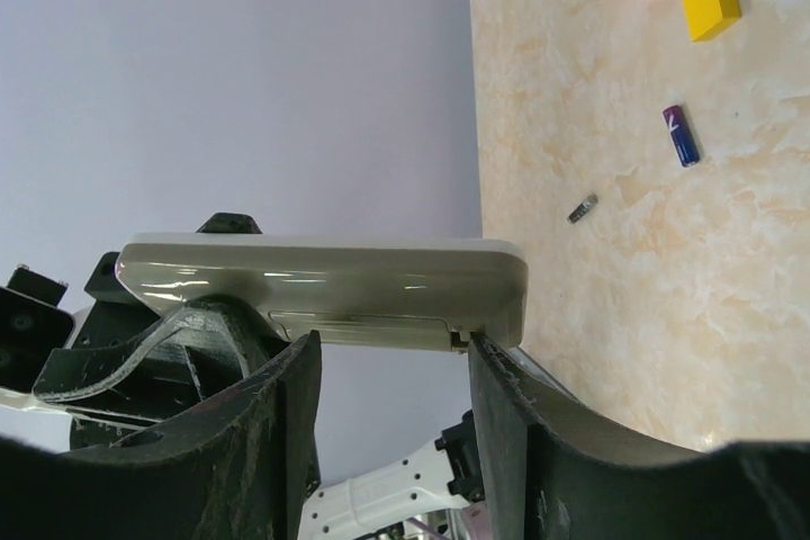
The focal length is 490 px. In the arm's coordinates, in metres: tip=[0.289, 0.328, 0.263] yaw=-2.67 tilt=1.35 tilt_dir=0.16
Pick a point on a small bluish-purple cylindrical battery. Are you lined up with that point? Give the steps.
Small bluish-purple cylindrical battery: at (676, 124)
Spot straight below the gripper: (395, 340)
Error right in the image ≈ -0.170 m, ignoring height (the point only appears right of the landing spot because of the viewpoint)
Error up in the image ≈ 0.008 m
Image right, in the arm's axes = (cos(yaw), sin(yaw)) = (cos(-2.67), sin(-2.67)) = (-0.891, -0.454)
Image up, in the arm's axes = (-sin(yaw), cos(yaw)) = (0.454, -0.891)
Move = error right × image right + error up × image up = -0.170 × (-0.891, -0.454) + 0.008 × (0.454, -0.891) = (0.155, 0.070) m
New position = tip + move = (0.289, 0.328) + (0.155, 0.070) = (0.444, 0.398) m
Length of the move = √(0.155² + 0.070²) = 0.170 m
Lined up (within 0.02 m)? 0.170 ≥ 0.02, so no
